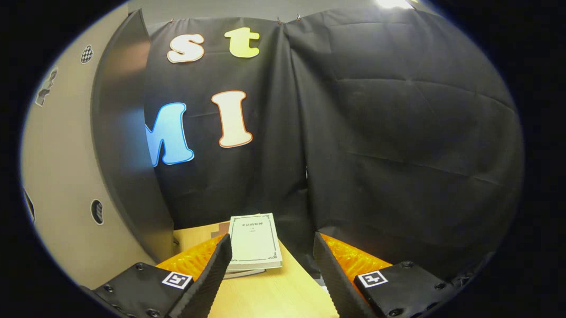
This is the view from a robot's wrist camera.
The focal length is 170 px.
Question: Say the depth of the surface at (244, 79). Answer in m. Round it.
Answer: 0.74

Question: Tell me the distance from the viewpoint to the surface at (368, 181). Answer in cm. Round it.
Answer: 67

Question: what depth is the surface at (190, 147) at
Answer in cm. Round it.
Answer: 66

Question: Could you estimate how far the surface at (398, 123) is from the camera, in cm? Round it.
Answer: 55

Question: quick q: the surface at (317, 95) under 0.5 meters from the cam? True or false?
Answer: false

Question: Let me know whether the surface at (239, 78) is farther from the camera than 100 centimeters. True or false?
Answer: false

